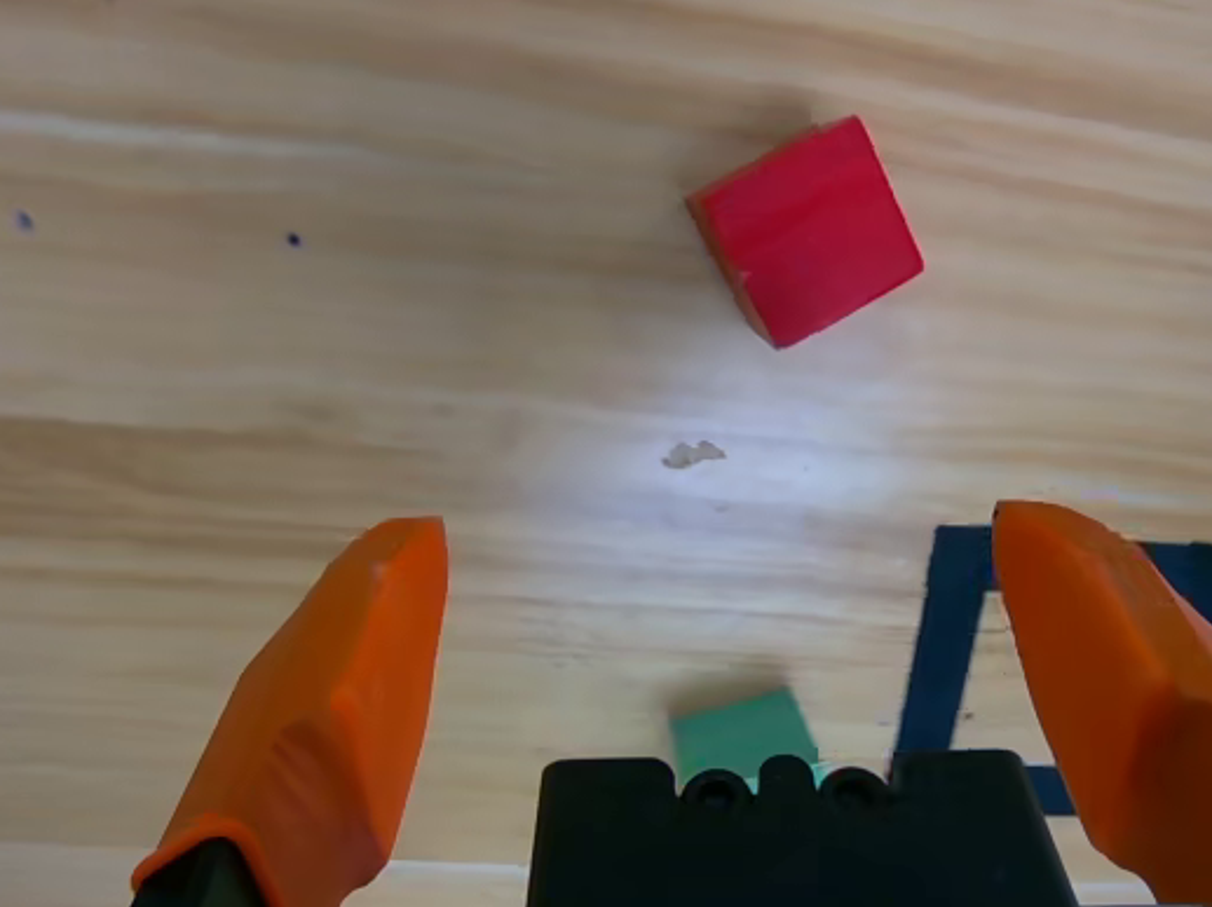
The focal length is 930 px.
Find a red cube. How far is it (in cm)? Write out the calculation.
Location: (809, 230)
Edges: (725, 279), (891, 188)
Size in pixels = sqrt((891 - 725)^2 + (279 - 188)^2) = 189 px
Actual size ≈ 4.3 cm
Depth = focal length * actual size / size in pixels = 930 * 4.3 / 189 = 21.2 cm
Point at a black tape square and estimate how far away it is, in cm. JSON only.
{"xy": [950, 638], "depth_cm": 29.2}
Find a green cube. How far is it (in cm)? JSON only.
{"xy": [744, 734], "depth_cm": 28.1}
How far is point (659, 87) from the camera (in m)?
0.24
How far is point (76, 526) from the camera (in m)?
0.26
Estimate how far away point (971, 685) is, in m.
0.30
